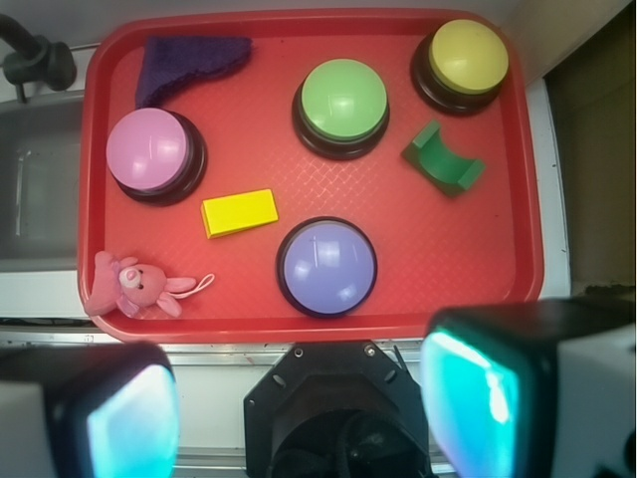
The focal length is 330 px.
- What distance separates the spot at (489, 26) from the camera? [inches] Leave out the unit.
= 12.1
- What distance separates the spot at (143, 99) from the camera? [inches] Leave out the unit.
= 11.2
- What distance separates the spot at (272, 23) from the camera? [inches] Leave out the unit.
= 11.8
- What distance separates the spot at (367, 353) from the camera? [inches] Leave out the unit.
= 10.7
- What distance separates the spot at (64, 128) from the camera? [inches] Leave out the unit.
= 12.2
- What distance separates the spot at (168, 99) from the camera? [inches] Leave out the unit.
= 12.0
